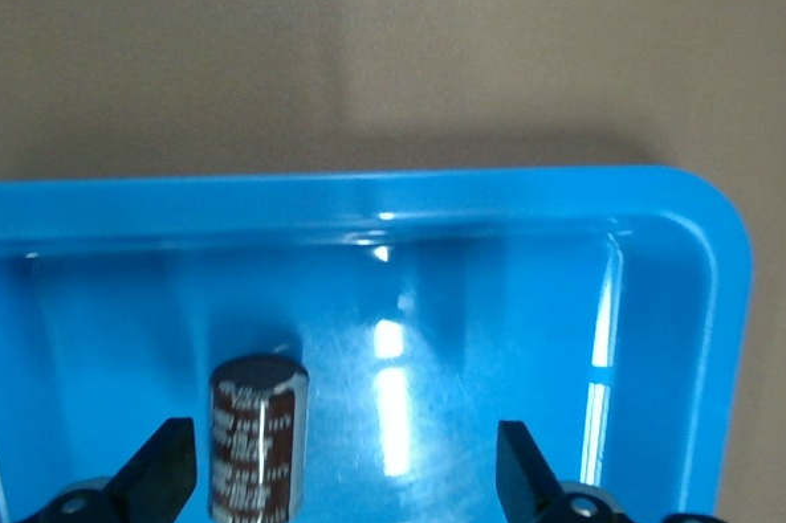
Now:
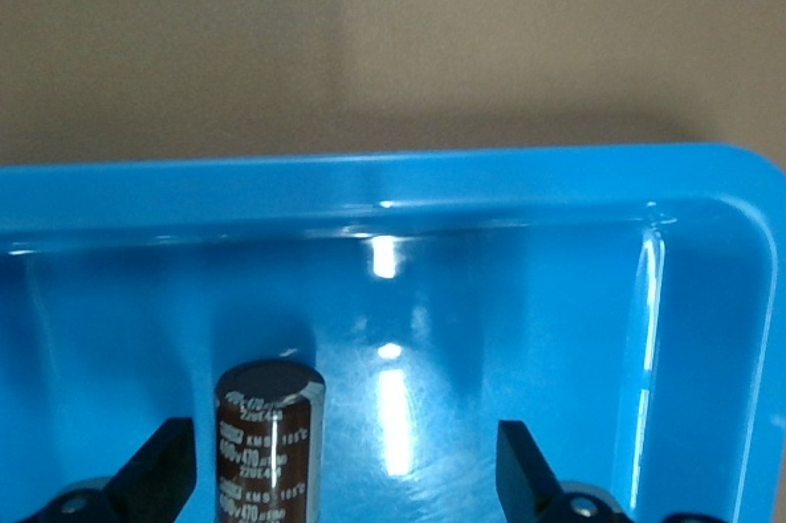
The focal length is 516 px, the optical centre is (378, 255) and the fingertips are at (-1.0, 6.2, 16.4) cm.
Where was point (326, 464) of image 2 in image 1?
[310, 450]
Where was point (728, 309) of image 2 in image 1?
[676, 313]
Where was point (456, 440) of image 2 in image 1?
[431, 430]
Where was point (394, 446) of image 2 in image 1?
[373, 435]
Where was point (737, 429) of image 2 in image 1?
[684, 421]
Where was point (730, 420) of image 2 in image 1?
[678, 413]
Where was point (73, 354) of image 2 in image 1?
[82, 347]
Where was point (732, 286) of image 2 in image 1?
[679, 294]
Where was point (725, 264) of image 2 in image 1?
[674, 273]
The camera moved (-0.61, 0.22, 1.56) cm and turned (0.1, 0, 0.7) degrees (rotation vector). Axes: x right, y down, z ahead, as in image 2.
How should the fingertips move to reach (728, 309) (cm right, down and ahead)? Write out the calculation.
Match in image 1: (676, 313)
Lens distortion: small
Corrected for the turn = (676, 313) rotated by (-0.1, 0, -0.7) degrees = (677, 310)
Shift in x = 677 − 728 = -51 px
Pixels from centre = 677 − 378 = 299 px
Depth = (focal length × move right − pixels from centre × move ahead) ÷ shift = (516 × (-0.61) − 299 × 1.56) ÷ (-51) = (-314.76 − 466.44) ÷ (-51) = -781.2 ÷ (-51) = 15.3 cm
Right of the camera = (x − centre x) × depth ÷ focal length = (728 − 378) × 15.3 ÷ 516 = 10.4 cm
Down from the camera = (y − centre y) × depth ÷ focal length = (309 − 255) × 15.3 ÷ 516 = 1.6 cm
From the fingertips = (right, down, depth) − fingertips = (10.4, 1.6, 15.3) − (-1.0, 6.2, 16.4) = (11.4, -4.6, -1.1) cm
Between the fingers? no
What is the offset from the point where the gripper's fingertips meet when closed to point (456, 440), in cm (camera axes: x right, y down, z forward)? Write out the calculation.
Match in image 1: (431, 430)
Lens distortion: small
Corrected for the turn = (431, 430) rotated by (-0.1, 0, -0.7) degrees = (433, 430)
Shift in x = 433 − 456 = -23 px
Pixels from centre = 433 − 378 = 55 px
Depth = (focal length × move right − pixels from centre × move ahead) ÷ shift = (516 × (-0.61) − 55 × 1.56) ÷ (-23) = (-314.76 − 85.8) ÷ (-23) = -400.56 ÷ (-23) = 17.4 cm
Right of the camera = (x − centre x) × depth ÷ focal length = (456 − 378) × 17.4 ÷ 516 = 2.6 cm
Down from the camera = (y − centre y) × depth ÷ focal length = (440 − 255) × 17.4 ÷ 516 = 6.2 cm
From the fingertips = (right, down, depth) − fingertips = (2.6, 6.2, 17.4) − (-1.0, 6.2, 16.4) = (3.6, 0.0, 1.0) cm
Between the fingers? maybe
